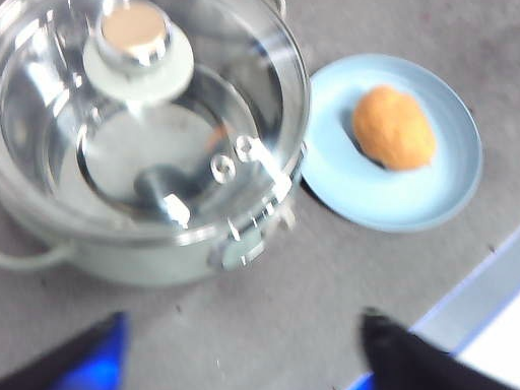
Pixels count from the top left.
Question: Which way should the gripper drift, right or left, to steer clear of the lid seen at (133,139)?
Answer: right

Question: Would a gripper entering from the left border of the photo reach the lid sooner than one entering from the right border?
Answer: yes

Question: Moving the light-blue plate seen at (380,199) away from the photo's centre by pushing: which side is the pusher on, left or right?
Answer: left

